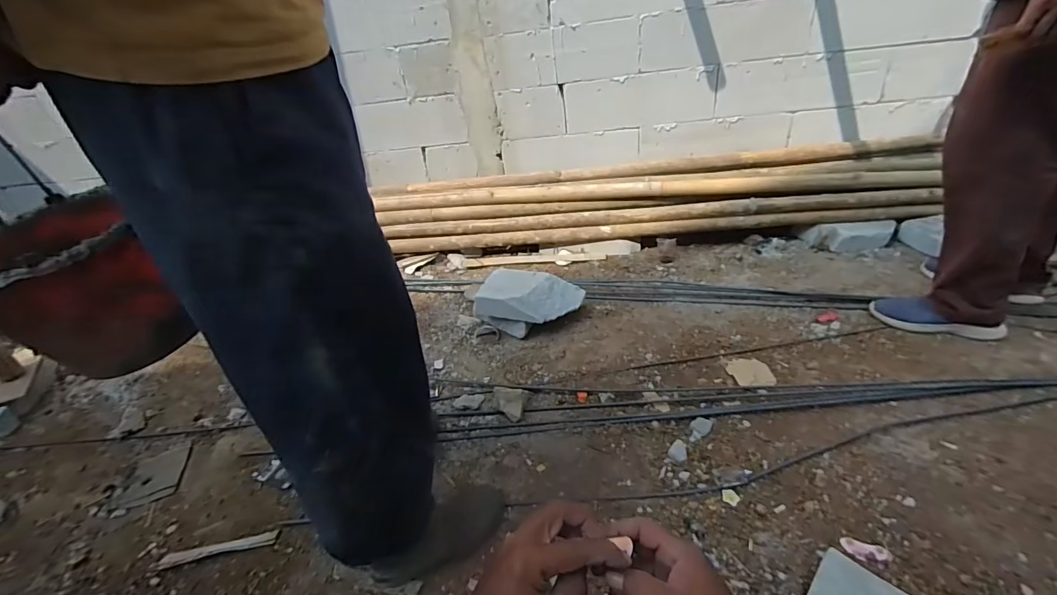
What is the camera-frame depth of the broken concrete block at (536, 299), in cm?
146.9
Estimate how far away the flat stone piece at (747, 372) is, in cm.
123.0
